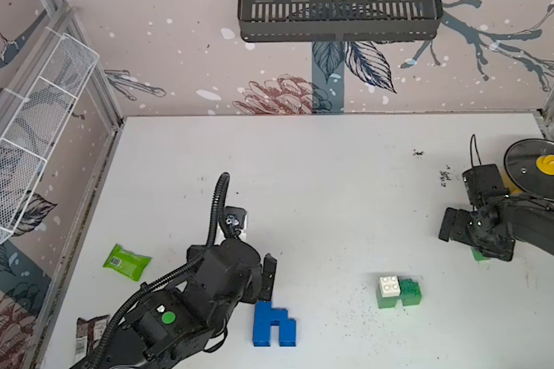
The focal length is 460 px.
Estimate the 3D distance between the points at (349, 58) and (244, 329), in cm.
68.0
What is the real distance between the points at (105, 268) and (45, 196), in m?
0.206
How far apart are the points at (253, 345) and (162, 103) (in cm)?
69.4
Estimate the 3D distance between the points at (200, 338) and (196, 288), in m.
0.060
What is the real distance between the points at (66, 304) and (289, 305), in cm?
44.7
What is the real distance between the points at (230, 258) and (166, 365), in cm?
13.8
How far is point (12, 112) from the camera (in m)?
0.777
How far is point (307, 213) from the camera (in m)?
1.041
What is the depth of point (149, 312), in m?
0.535
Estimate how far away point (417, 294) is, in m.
0.873
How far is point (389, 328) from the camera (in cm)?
87.5
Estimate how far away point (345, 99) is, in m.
1.242
